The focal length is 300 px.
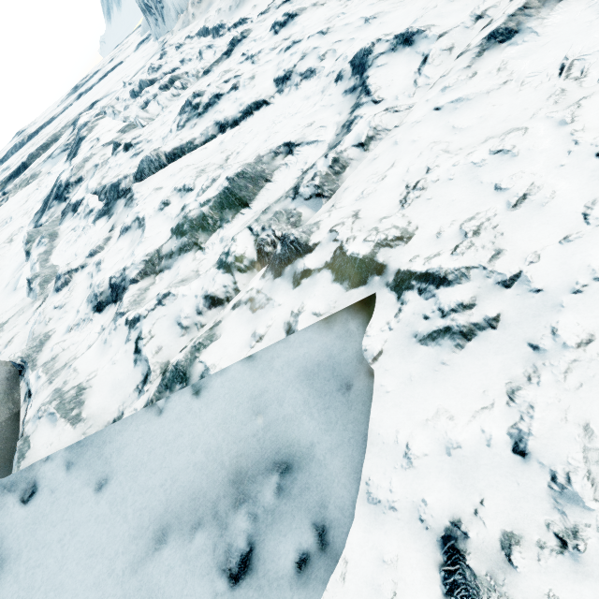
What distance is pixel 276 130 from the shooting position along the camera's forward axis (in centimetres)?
366

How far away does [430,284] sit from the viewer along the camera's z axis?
1554 millimetres

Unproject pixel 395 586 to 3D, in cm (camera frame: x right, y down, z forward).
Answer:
(36, 108, 113)

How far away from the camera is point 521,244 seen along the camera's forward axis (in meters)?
1.50

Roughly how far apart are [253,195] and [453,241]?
218cm

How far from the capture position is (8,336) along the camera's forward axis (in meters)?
4.11

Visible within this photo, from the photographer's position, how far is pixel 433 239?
5.60 ft

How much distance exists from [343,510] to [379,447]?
11.8 inches

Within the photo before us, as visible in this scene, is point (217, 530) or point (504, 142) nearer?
point (217, 530)

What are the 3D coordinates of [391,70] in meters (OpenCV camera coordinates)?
(0.92, -2.29, 2.99)

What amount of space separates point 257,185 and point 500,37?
248 cm

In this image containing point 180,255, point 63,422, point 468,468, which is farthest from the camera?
point 180,255

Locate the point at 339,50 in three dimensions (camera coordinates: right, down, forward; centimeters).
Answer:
(54, -339, 407)

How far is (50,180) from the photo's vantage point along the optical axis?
9.29 meters

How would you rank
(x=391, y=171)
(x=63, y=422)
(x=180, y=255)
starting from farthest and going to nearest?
1. (x=180, y=255)
2. (x=63, y=422)
3. (x=391, y=171)

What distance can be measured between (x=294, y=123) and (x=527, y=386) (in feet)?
11.6

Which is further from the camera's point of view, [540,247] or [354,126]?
[354,126]

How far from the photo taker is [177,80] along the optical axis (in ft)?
23.5

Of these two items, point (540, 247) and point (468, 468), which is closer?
point (468, 468)

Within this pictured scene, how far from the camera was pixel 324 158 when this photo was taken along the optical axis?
2672 millimetres

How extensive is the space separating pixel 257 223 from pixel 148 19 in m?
20.2

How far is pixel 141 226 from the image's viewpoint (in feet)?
12.5

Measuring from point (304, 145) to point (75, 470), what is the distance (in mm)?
3280
